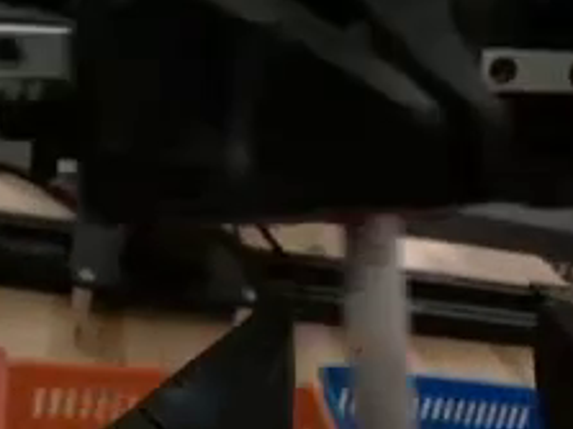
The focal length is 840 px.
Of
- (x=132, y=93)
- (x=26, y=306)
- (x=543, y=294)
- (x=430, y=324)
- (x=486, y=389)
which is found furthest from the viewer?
(x=543, y=294)

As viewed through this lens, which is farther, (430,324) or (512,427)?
(430,324)

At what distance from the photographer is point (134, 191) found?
5.79 inches

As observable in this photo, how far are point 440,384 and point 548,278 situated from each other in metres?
0.33

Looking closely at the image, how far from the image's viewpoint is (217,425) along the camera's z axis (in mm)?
72

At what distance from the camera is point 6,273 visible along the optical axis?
542 millimetres

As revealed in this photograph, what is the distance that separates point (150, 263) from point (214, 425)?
501mm

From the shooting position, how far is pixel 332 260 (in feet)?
2.17

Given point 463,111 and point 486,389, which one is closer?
point 463,111

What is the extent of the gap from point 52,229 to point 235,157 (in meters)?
0.48

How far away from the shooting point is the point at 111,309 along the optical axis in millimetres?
549

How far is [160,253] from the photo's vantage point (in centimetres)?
56.9

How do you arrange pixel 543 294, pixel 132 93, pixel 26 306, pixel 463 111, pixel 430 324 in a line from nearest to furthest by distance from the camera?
1. pixel 463 111
2. pixel 132 93
3. pixel 26 306
4. pixel 430 324
5. pixel 543 294

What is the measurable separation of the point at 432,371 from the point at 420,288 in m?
0.10

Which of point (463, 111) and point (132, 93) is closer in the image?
point (463, 111)

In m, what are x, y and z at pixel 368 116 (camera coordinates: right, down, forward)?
(0.011, -0.012, 0.105)

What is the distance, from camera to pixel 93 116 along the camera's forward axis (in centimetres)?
14.5

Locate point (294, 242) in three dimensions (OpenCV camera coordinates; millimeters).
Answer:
(7, 23, 682)

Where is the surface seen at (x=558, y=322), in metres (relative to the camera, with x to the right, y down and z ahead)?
(0.032, 0.013, 0.097)

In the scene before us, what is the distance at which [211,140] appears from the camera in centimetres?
13.4

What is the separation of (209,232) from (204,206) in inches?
17.74

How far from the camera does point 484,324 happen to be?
634mm

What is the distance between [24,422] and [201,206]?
0.29 m
